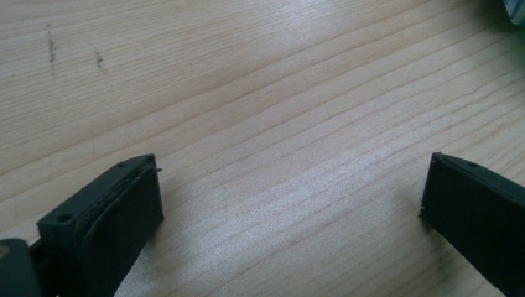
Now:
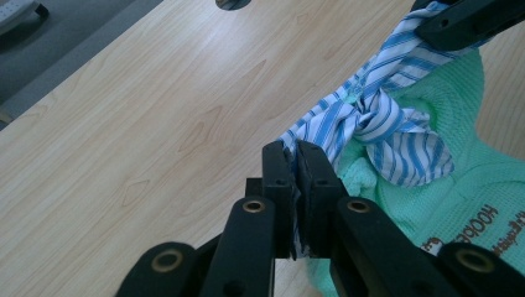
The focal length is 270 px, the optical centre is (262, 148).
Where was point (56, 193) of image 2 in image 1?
out of view
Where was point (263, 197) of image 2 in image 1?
on the gripper
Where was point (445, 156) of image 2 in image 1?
out of view
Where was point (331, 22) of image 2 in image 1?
out of view
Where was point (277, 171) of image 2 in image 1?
on the gripper
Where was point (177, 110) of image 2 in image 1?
out of view
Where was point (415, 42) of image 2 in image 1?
moved
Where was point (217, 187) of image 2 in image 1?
out of view
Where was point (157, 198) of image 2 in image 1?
out of view
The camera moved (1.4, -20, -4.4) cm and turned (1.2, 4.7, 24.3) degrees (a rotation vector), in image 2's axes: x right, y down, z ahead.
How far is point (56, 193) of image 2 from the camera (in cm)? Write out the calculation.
Match in image 1: out of view, so can't triangulate
Depth by eye ≈ 25.3 cm
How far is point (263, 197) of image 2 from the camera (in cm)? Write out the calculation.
Match in image 1: it moves with the camera, so can't triangulate
Depth by eye ≈ 7.4 cm
